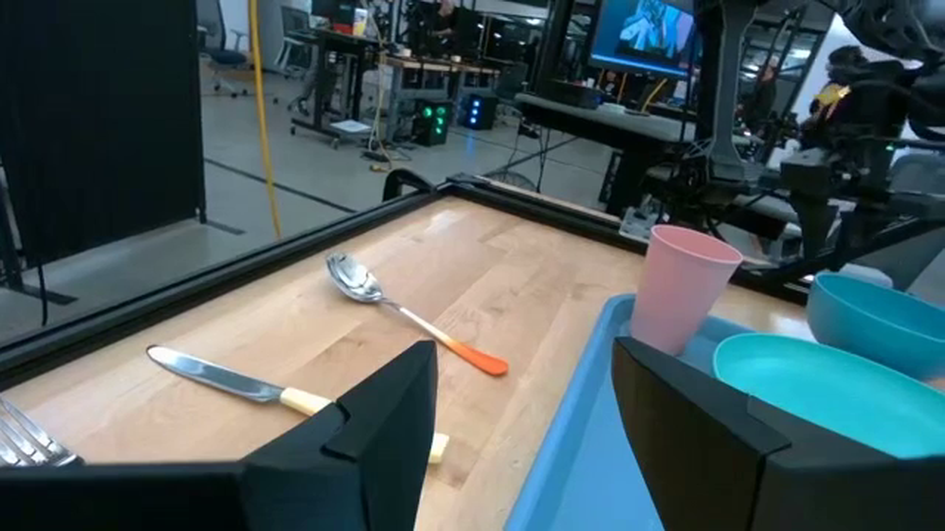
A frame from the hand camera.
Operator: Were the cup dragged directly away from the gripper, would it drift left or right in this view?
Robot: right
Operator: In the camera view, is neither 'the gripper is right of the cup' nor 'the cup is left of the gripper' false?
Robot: no
